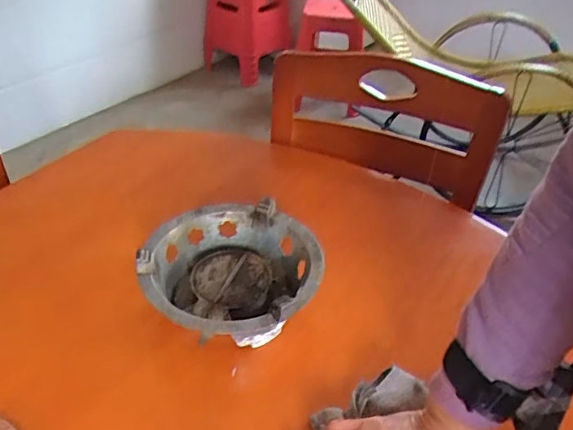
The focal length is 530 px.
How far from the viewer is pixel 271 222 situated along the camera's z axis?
63.8 centimetres

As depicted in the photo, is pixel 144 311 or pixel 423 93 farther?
pixel 423 93

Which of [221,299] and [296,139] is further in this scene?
[296,139]

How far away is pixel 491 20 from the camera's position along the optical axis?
2.553 metres

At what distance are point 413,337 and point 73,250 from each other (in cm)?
45.6

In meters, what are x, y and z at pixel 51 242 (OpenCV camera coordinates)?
(-0.323, 0.038, 0.724)

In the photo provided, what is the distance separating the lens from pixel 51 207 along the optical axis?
803mm

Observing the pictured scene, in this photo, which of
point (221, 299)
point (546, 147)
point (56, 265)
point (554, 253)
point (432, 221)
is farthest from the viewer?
point (546, 147)

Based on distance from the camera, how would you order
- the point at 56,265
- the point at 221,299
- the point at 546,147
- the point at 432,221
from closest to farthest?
1. the point at 221,299
2. the point at 56,265
3. the point at 432,221
4. the point at 546,147

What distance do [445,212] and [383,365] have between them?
0.326 meters

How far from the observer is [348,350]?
588 millimetres

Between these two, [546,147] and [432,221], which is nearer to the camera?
[432,221]

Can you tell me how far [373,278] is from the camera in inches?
25.67

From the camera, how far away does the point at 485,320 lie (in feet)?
1.363

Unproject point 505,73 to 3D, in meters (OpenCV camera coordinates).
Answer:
(0.804, -0.520, 1.929)

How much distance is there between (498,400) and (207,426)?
26.5 centimetres

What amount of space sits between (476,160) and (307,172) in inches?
11.69

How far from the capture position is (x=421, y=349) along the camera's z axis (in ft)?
1.938

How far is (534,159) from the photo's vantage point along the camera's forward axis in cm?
235.0

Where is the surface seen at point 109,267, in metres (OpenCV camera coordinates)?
(-0.214, 0.064, 0.639)

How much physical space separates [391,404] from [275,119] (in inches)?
23.80

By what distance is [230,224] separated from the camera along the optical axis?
654mm

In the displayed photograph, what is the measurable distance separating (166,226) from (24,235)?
0.797 ft
